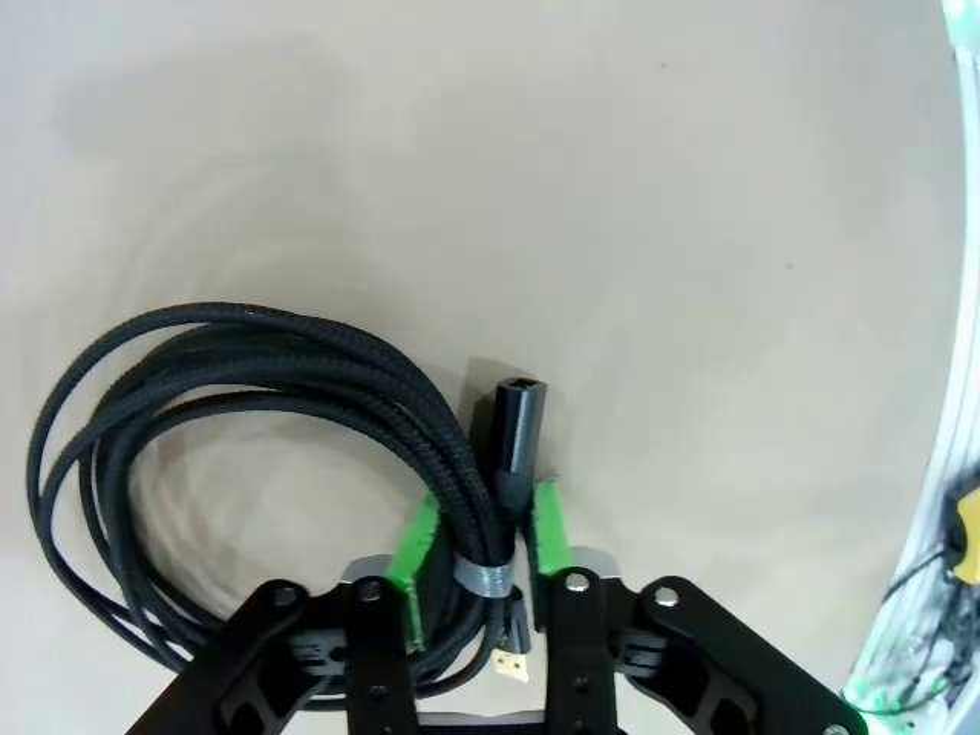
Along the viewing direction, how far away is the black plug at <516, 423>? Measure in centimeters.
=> Around 13.5 cm.
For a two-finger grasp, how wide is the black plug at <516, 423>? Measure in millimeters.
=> It measures about 12 mm.
